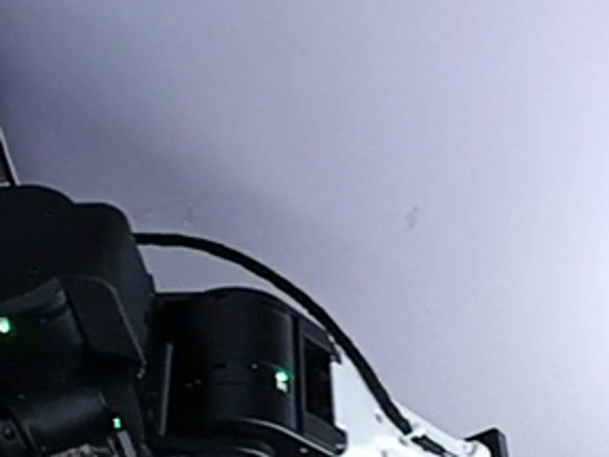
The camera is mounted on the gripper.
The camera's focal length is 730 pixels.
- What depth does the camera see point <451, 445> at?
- Approx. 0.413 meters.
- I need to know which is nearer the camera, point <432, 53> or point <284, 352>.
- Point <284, 352>.
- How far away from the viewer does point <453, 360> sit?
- Approx. 0.762 meters.
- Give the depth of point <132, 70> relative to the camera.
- Approx. 0.794 meters.
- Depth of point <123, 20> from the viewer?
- Approx. 0.786 meters.
